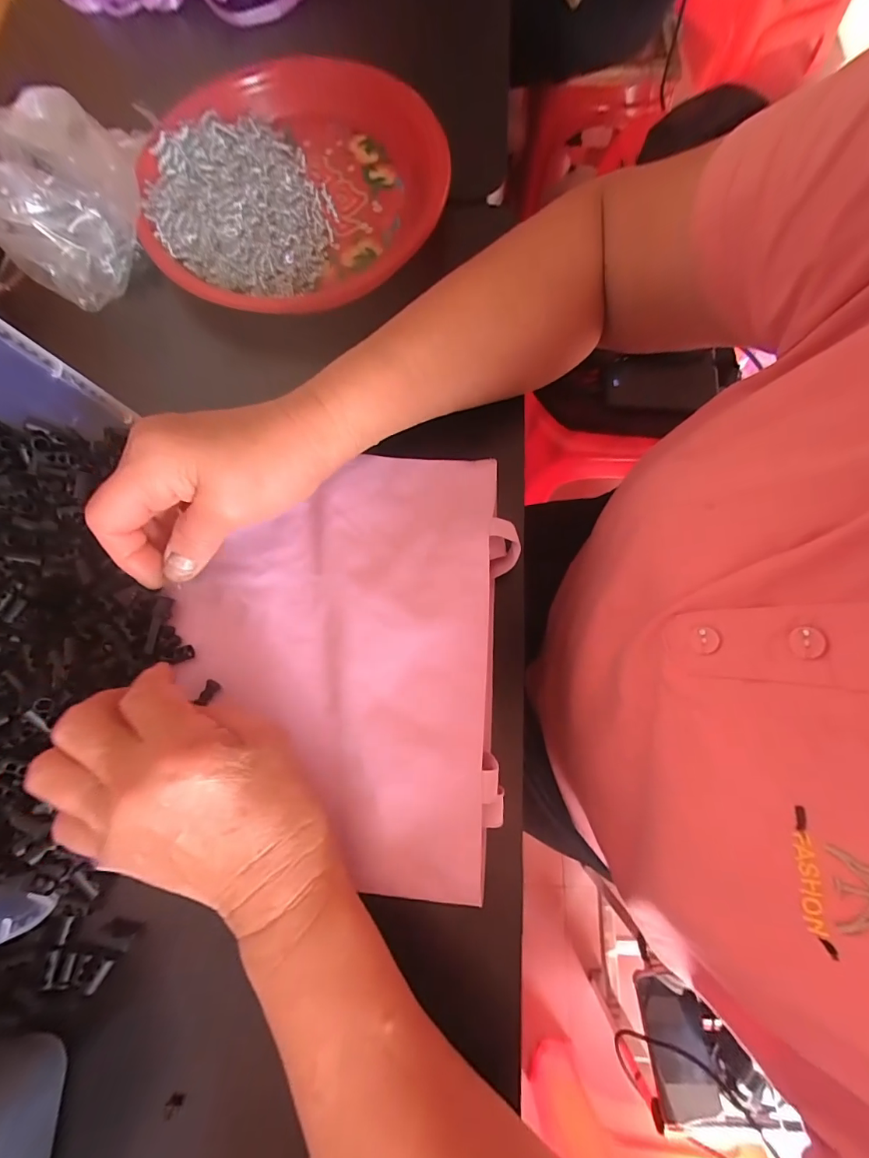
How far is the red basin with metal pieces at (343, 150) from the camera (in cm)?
33.9
